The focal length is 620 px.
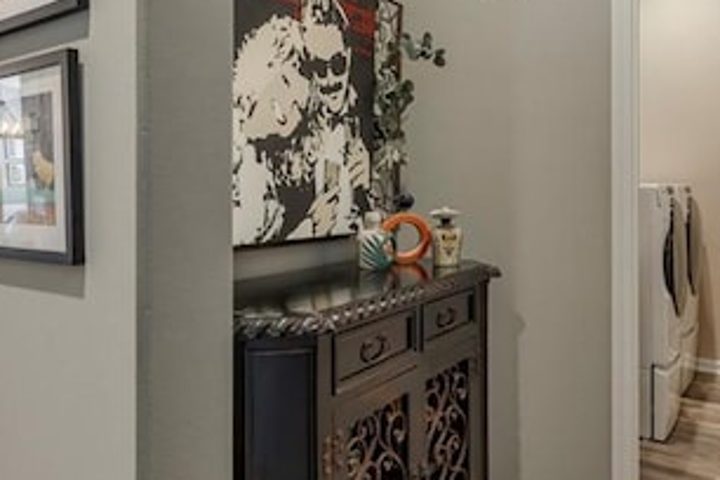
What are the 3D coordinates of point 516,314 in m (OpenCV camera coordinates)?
(0.60, 0.28, 2.47)

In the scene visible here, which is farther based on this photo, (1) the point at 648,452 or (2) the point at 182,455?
(1) the point at 648,452

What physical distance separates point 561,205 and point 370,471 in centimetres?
121

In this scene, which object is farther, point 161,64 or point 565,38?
point 565,38

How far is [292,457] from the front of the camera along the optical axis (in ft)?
4.57

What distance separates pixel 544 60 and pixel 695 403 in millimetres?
2733

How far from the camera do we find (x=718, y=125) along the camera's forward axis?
4.38 m

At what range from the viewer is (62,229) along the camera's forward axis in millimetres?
1099

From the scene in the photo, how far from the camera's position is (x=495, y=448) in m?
2.57

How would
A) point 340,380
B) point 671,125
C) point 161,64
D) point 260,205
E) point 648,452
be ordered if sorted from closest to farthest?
point 161,64
point 340,380
point 260,205
point 648,452
point 671,125

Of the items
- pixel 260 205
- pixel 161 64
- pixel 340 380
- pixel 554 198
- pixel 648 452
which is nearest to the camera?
pixel 161 64

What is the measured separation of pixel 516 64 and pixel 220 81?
1.57m

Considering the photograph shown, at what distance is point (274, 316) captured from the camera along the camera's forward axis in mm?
1348

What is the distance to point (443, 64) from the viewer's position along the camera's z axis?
251 centimetres

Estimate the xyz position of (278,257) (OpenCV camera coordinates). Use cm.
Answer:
(-28, 5, 214)

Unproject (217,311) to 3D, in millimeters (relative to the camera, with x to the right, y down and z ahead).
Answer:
(-262, 126, 1145)

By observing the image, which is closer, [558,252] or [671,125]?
[558,252]

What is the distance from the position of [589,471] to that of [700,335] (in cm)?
273

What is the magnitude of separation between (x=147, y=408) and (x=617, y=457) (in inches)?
72.2

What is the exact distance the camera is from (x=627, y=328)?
2.22 m

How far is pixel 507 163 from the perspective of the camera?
2.42m

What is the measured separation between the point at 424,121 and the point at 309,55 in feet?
2.28

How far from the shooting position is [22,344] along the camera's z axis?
1256 mm
